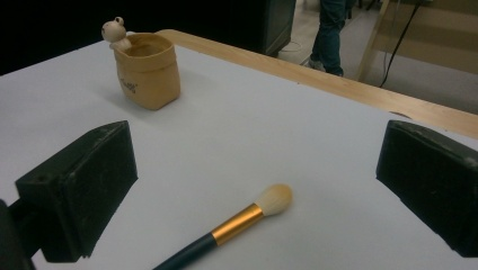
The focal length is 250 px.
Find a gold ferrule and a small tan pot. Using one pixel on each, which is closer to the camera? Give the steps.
Gold ferrule: at (249, 216), depth ≈ 20.5 cm
Small tan pot: at (147, 64), depth ≈ 28.6 cm
Comparison: 20.5 < 28.6
Closer: gold ferrule
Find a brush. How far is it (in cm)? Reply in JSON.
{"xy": [271, 204], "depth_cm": 21.2}
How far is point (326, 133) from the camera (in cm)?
30.0
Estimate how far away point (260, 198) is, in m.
0.217
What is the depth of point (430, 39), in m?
1.202
